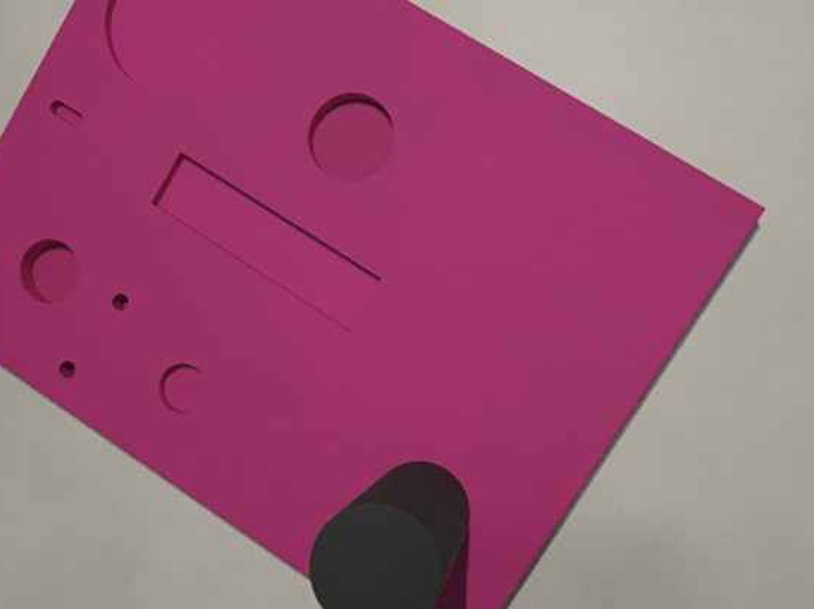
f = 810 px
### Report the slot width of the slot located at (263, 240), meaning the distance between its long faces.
~1.8 cm.

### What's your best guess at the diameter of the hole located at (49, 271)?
~2.0 cm.

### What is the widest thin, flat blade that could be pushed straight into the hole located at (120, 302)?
~0.5 cm.

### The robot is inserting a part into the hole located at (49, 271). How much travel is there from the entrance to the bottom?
~0.6 cm.

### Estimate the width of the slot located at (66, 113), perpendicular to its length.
~0.4 cm.

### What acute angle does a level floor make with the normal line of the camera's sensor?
~80°.

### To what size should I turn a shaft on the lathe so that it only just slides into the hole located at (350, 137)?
~2.5 cm.

